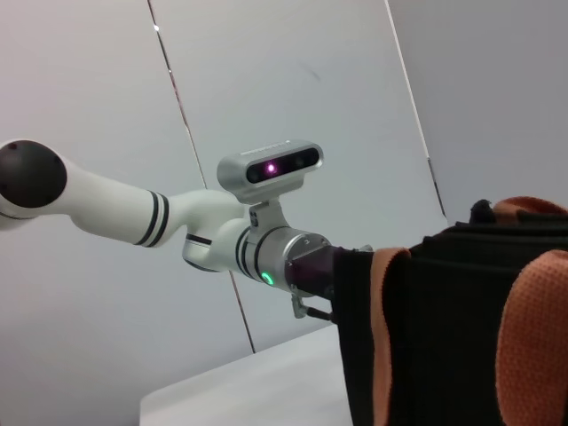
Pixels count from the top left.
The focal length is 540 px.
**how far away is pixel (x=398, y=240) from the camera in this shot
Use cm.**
~100.1 cm

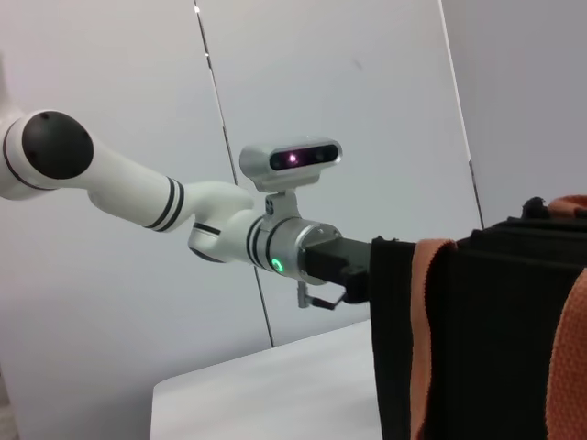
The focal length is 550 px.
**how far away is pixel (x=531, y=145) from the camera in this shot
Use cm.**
~86.9 cm

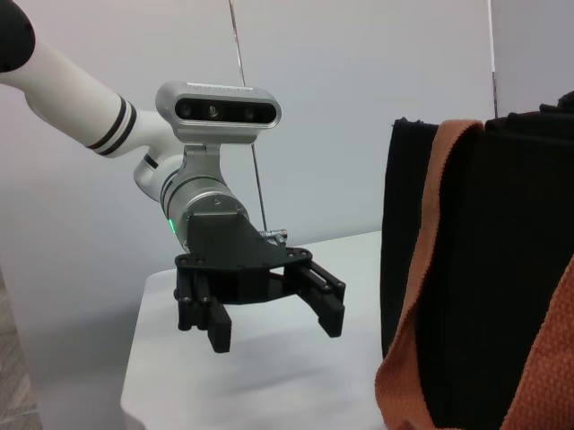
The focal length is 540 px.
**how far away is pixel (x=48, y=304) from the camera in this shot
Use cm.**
~85.0 cm

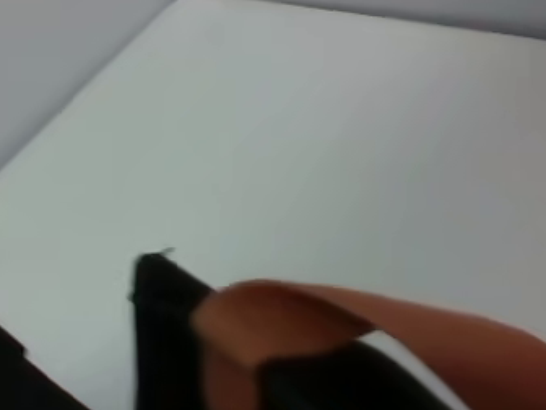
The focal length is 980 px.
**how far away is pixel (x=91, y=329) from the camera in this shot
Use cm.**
~59.1 cm

